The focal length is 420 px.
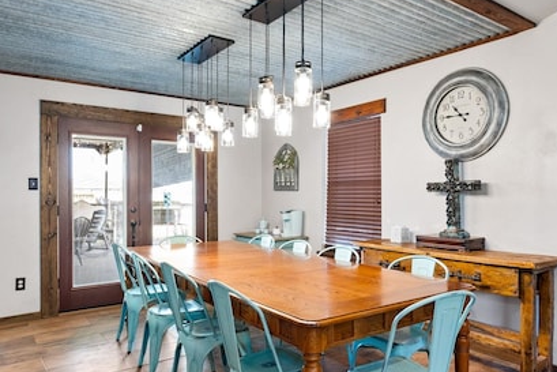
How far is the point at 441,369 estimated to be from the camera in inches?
71.1

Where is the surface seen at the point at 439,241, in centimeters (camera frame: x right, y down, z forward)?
(130, 45, 331)

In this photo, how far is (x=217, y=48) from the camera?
3.51 metres

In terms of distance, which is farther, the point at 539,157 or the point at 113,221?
the point at 113,221

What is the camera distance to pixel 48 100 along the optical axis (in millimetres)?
4453

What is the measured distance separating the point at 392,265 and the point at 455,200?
2.83ft

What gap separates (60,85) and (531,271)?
183 inches

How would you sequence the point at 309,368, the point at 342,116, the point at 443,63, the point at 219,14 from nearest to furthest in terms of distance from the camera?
the point at 309,368 → the point at 219,14 → the point at 443,63 → the point at 342,116

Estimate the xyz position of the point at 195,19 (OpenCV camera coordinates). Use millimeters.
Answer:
(-588, -1188, 3006)

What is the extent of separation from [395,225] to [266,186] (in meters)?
2.33

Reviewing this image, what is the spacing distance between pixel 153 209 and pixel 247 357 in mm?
3340

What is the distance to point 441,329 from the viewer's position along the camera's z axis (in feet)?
5.68

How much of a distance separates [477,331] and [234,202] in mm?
3438

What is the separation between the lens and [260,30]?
3.18 meters

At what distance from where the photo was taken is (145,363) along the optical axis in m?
3.28

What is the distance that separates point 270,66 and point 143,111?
1.81 meters

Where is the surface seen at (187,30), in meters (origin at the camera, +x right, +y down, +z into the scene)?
(-0.69, -1.18, 3.21)

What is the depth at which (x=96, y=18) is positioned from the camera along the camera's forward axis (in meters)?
2.98

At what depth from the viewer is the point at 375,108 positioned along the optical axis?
4280 millimetres

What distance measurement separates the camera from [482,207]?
3.34 metres

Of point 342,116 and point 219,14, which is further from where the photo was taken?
point 342,116

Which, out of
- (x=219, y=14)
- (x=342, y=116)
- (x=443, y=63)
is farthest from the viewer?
(x=342, y=116)

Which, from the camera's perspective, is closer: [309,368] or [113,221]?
[309,368]
